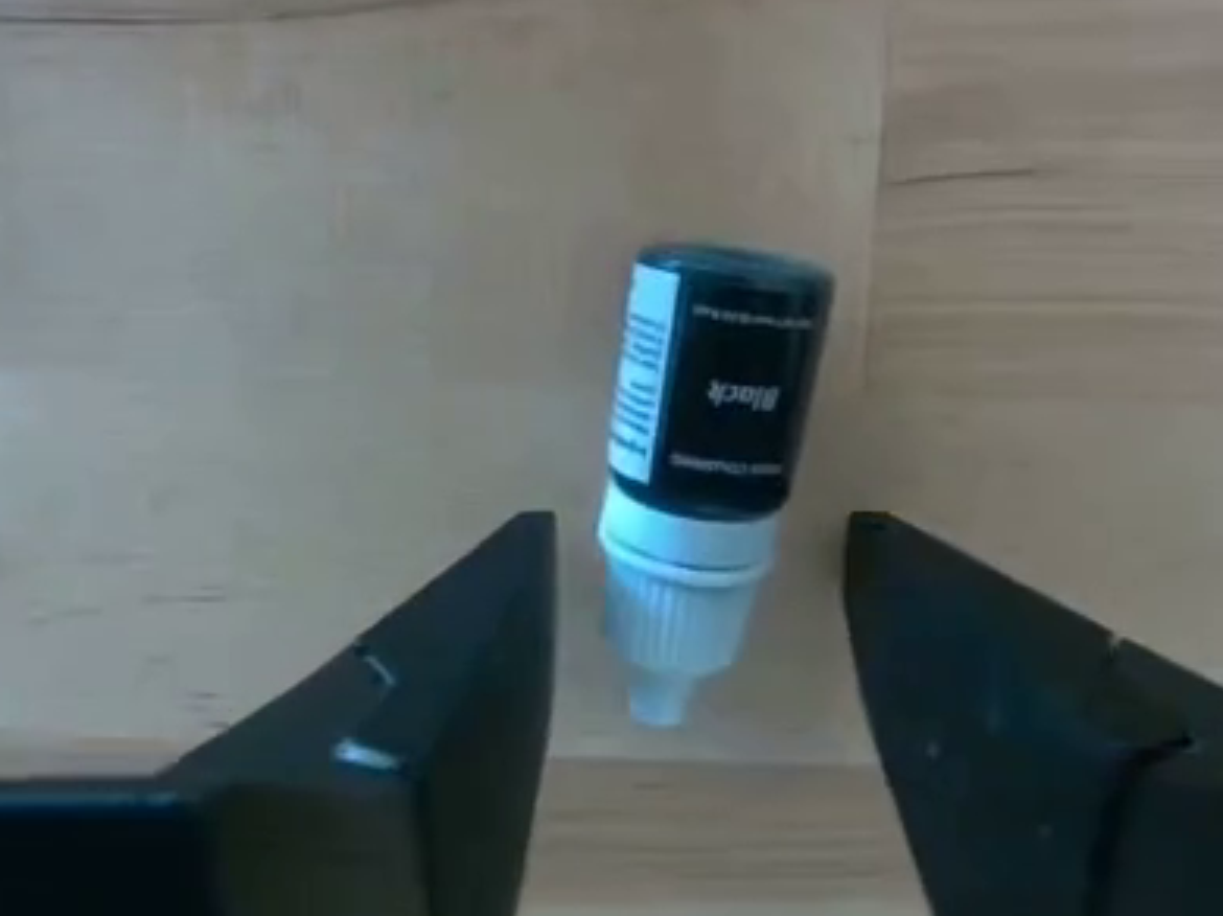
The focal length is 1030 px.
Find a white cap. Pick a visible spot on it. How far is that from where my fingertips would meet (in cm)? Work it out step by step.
Where the fingertips would meet: at (724, 570), depth ≈ 10.9 cm
White cap: at (688, 566), depth ≈ 9.9 cm
Forward = object depth - fingertip depth = 9.9 - 10.9 = -1.0 cm
Right of the fingertips ≈ -0.4 cm
Down from the fingertips ≈ -0.2 cm
Straight-line distance = sqrt(forward^2 + right^2 + down^2) = sqrt((-1.0)^2 + (-0.4)^2 + (-0.2)^2) = 1.1 cm
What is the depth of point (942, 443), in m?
0.111
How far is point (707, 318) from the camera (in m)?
0.092
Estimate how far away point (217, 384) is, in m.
0.113
